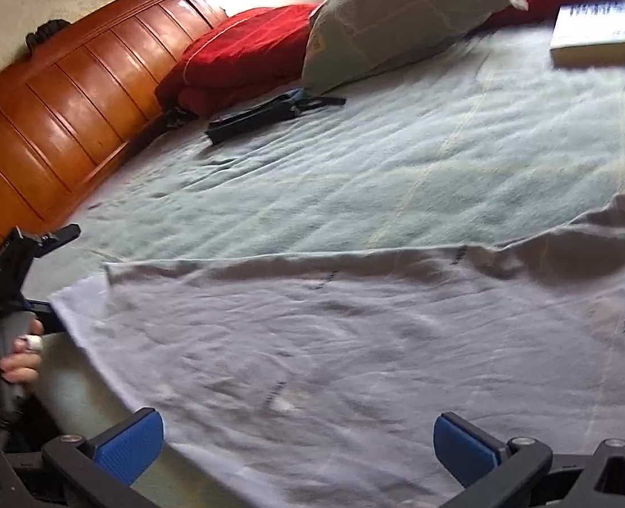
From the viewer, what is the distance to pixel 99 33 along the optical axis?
1.21 metres

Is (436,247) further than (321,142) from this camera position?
No

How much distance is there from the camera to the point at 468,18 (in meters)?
0.56

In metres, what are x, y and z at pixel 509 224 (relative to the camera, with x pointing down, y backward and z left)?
(-0.022, -0.244, -0.123)

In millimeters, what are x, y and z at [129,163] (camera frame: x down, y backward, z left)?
(-301, -1226, 567)

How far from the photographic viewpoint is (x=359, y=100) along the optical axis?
0.60 metres

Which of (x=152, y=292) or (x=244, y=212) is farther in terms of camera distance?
(x=244, y=212)

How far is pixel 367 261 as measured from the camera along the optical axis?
0.27 m

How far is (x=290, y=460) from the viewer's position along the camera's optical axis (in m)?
0.19

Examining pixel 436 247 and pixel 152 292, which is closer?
pixel 436 247

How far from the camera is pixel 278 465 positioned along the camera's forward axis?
18.9 centimetres

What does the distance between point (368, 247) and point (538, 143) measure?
0.544 feet

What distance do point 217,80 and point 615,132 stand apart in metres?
0.98

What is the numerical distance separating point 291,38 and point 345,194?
27.07 inches

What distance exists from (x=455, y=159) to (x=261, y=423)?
0.25m

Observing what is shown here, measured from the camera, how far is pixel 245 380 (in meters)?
0.24

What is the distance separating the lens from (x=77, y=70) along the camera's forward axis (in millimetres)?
1150
